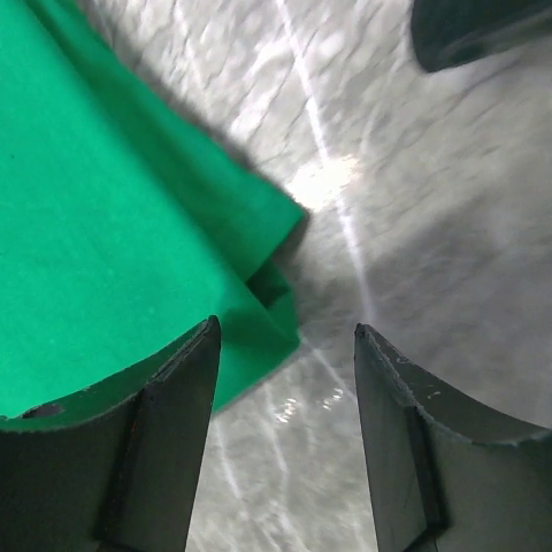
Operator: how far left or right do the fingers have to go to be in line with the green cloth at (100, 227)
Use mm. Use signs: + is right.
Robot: -71
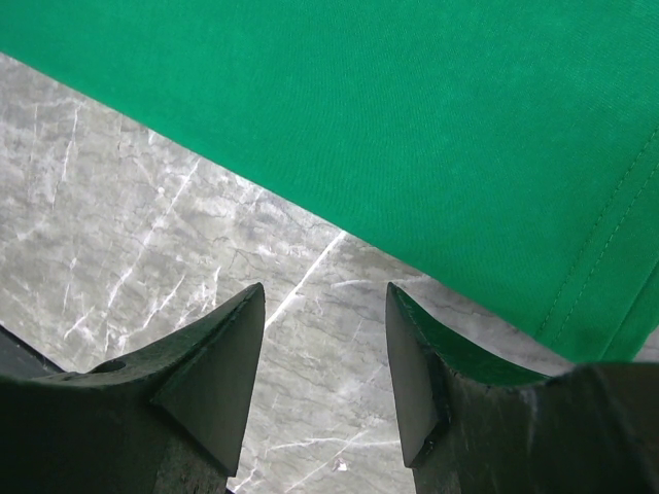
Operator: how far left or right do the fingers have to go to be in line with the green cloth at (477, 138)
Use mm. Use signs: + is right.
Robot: +54
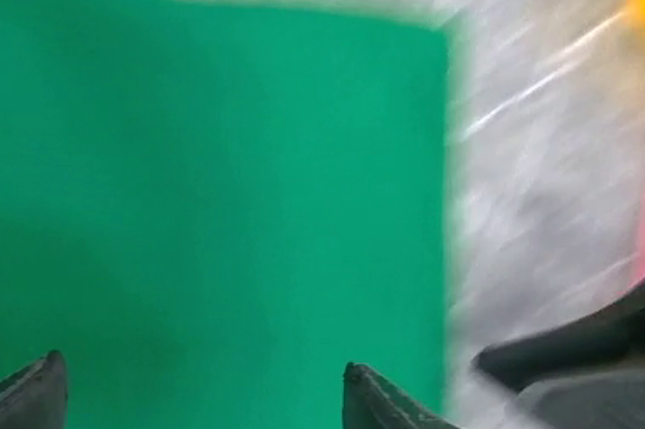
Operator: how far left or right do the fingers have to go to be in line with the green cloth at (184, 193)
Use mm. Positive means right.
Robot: -12
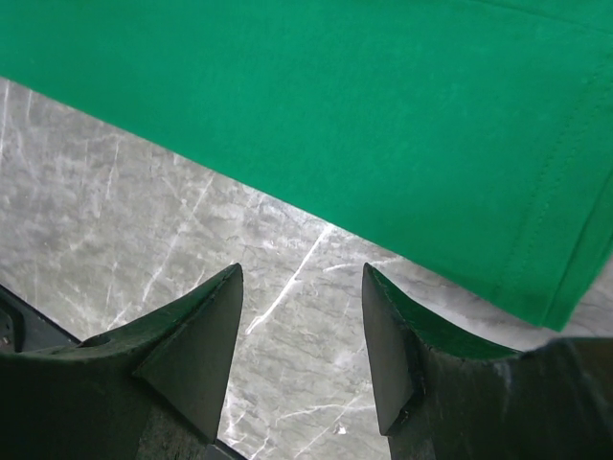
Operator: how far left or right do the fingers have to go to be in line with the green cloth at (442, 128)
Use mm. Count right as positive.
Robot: +60
